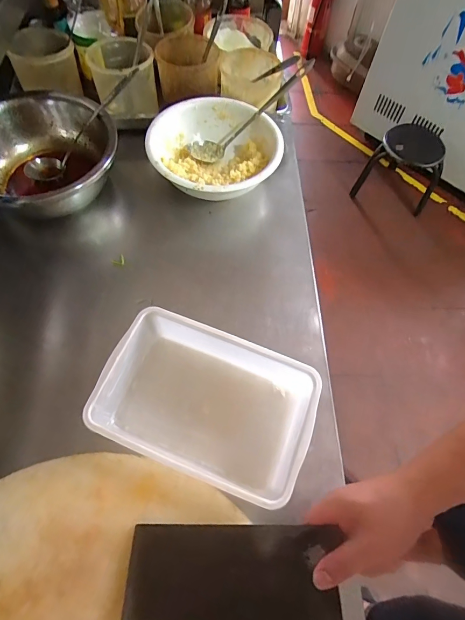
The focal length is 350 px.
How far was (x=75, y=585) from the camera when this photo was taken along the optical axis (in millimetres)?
360

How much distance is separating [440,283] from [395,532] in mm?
1581

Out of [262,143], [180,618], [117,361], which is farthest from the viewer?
[262,143]

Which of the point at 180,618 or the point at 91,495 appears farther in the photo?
the point at 91,495

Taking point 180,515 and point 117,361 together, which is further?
point 117,361

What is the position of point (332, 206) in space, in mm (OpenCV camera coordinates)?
(509, -523, 1790)

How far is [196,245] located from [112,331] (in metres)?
0.215

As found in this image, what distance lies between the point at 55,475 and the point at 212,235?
1.476 feet

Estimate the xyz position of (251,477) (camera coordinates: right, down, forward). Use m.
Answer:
(0.025, 0.219, 0.460)

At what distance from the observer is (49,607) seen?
0.351 meters

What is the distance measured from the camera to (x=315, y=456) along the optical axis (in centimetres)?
48.9

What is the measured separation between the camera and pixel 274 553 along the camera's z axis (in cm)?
37.0

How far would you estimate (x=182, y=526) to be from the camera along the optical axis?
1.252 ft

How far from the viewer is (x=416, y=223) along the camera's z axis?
1.776 m

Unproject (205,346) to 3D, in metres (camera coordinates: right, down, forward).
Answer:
(-0.038, 0.052, 0.508)

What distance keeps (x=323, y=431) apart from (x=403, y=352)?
3.745 feet

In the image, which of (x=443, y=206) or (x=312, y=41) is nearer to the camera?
(x=443, y=206)

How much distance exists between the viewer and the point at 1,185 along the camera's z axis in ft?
2.235

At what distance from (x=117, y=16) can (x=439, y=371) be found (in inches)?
60.76

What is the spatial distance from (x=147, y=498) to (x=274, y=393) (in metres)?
0.217

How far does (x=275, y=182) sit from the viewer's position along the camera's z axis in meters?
0.734

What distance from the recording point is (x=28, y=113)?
0.656 metres

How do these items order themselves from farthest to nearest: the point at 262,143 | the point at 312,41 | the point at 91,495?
the point at 312,41 → the point at 262,143 → the point at 91,495
